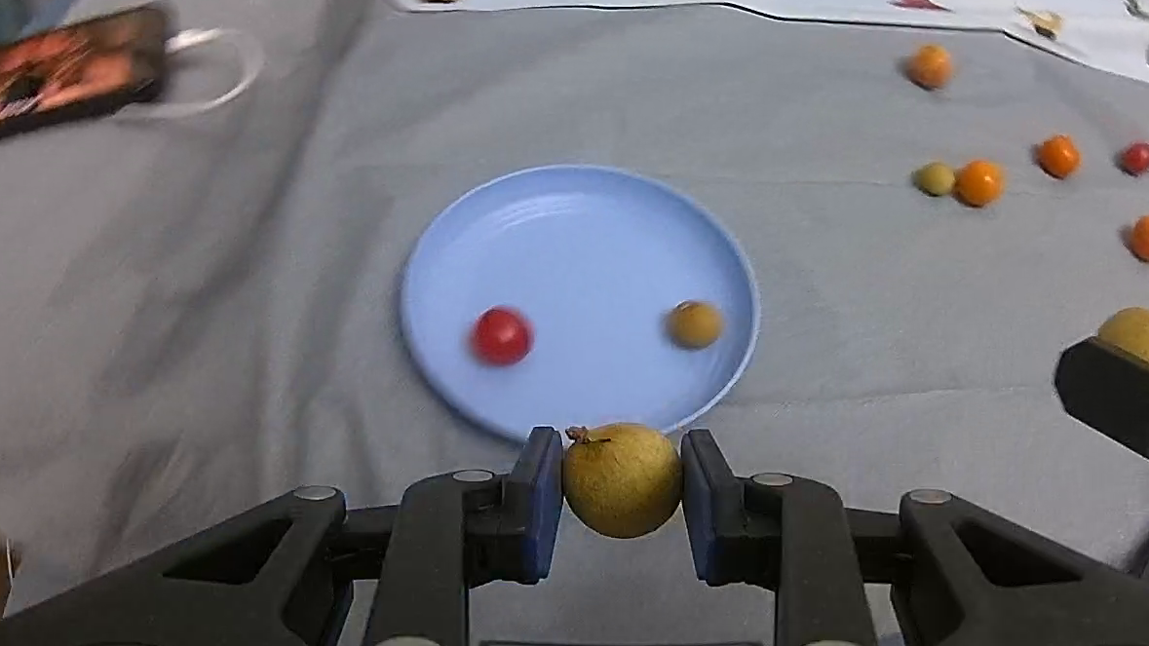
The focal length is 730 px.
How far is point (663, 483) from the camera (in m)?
0.128
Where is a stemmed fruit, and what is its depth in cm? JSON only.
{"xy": [623, 479], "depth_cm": 12.6}
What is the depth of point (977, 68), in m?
0.625
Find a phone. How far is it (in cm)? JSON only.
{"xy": [38, 77], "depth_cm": 26.1}
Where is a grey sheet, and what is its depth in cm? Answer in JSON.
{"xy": [745, 87], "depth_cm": 57.9}
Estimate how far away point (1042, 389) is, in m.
0.410
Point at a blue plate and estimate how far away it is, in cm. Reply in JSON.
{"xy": [452, 243], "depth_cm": 42.6}
